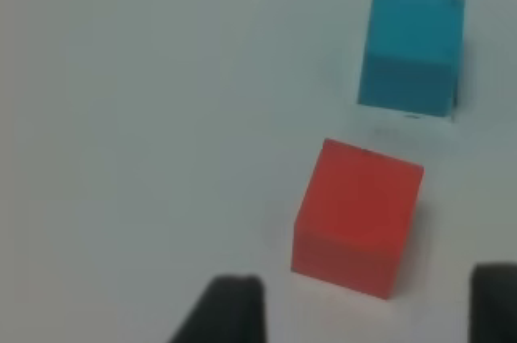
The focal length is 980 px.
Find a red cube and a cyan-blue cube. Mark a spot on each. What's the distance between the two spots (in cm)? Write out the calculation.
Red cube: pixel (357, 218), depth: about 36.3 cm
Cyan-blue cube: pixel (411, 48), depth: about 41.0 cm
Difference in the image plane: about 6.9 cm
Depth difference = 41.0 - 36.3 = 4.7 cm
Total distance = sqrt(difference in the image plane^2 + depth difference^2) = sqrt(6.9^2 + 4.7^2) = 8.3 cm
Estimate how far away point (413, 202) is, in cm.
36.9
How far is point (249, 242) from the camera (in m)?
0.392
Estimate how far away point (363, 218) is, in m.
0.363
